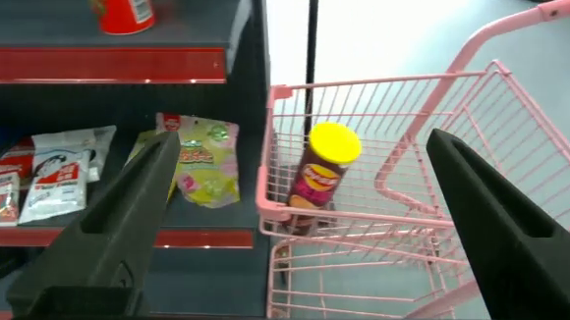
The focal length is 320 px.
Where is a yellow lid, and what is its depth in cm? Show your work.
Pixel: (335, 142)
Edges: (313, 129), (357, 156)
Apparent size = √((357 - 313)² + (156 - 129)²) = 52 px
Physical size ≈ 6.6 cm
Depth = focal length × physical size / apparent size = 320 × 6.6 / 52 = 40.6 cm
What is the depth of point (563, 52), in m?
2.066
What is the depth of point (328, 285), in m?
1.078
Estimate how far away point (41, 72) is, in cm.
37.9
